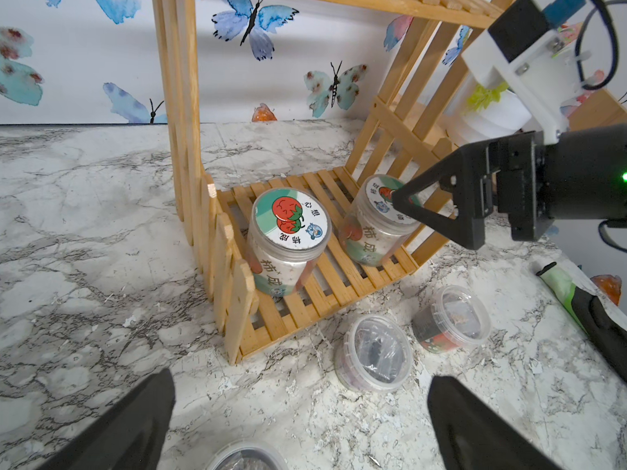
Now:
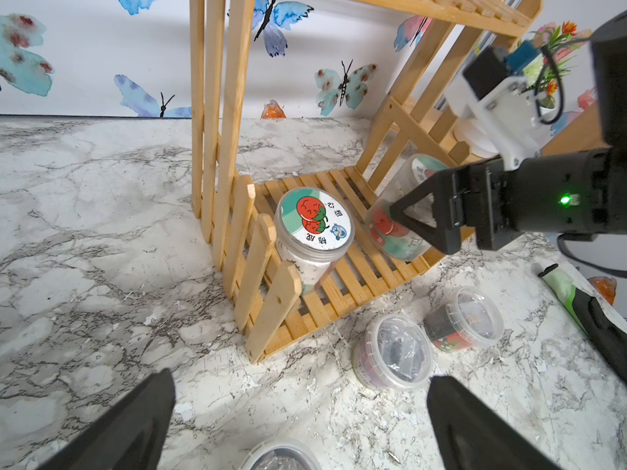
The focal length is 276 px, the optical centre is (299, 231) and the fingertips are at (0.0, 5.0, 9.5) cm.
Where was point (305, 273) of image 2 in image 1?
[282, 273]
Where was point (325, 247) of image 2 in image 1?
[299, 246]
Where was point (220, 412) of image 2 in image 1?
[195, 413]
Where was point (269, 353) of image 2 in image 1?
[247, 354]
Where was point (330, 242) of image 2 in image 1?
[305, 242]
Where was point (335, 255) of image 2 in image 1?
[310, 255]
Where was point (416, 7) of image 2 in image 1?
[373, 2]
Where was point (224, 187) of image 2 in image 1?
[195, 188]
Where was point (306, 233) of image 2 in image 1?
[280, 233]
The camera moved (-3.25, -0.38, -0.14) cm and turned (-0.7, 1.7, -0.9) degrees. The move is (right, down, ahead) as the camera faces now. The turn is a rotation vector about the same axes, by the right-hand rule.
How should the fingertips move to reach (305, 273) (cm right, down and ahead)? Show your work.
Match in image 1: (282, 273)
Lens distortion: small
Without the rotation = (282, 273) rotated by (0.7, -1.7, 0.9) degrees = (273, 269)
Parallax in x = 273 − 305 = -32 px
Pixels from centre = 273 − 299 = -26 px
Depth = (focal length × move right − pixels from centre × move ahead) / parallax = (276 × (-3.25) − (-26) × (-0.14)) / (-32) = (-897 − 3.64) / (-32) = -900.64 / (-32) = 28.1 cm
Right of the camera ≈ 0.6 cm
Down from the camera ≈ 4.0 cm
From the fingertips = (right, down, depth) − fingertips = (0.6, 4.0, 28.1) − (0.0, 5.0, 9.5) = (0.6, -1.0, 18.6) cm
Would closing now pinch that exact spot? no
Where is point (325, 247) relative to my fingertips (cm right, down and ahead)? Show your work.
Match in image 1: (299, 246)
Lens distortion: small
Without the rotation = (299, 246) rotated by (0.7, -1.7, 0.9) degrees = (291, 243)
Parallax in x = 291 − 325 = -34 px
Pixels from centre = 291 − 299 = -8 px
Depth = (focal length × move right − pixels from centre × move ahead) / parallax = (276 × (-3.25) − (-8) × (-0.14)) / (-34) = (-897 − 1.12) / (-34) = -898.12 / (-34) = 26.4 cm
Right of the camera = (x − centre x) × depth / focal length = (325 − 299) × 26.4 / 276 = 2.5 cm
Down from the camera = (y − centre y) × depth / focal length = (247 − 231) × 26.4 / 276 = 1.5 cm
From the fingertips = (right, down, depth) − fingertips = (2.5, 1.5, 26.4) − (0.0, 5.0, 9.5) = (2.5, -3.5, 16.9) cm
Would closing now pinch that exact spot? no
